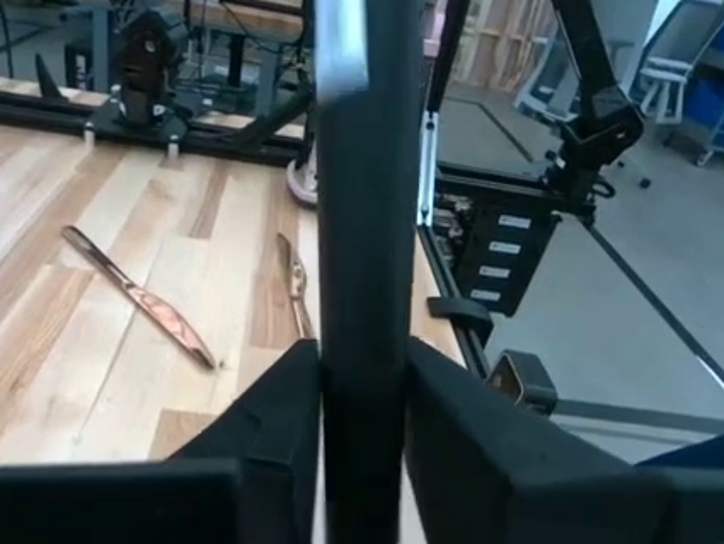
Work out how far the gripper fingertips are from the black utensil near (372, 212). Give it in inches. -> 1.6 in, roughly.
